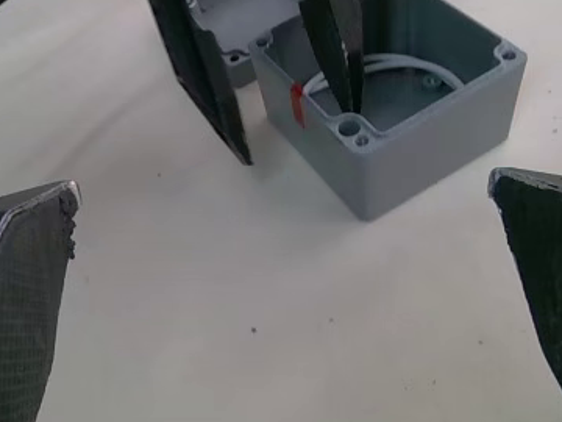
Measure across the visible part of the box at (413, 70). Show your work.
Real size ~ 8.3 cm
Opposite edges: (290, 144), (485, 28)
Apparent size = sqrt((485 - 290)**2 + (144 - 28)**2) = 227 px
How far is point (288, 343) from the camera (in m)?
0.203
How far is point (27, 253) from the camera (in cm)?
8.1
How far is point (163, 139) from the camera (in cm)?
27.7
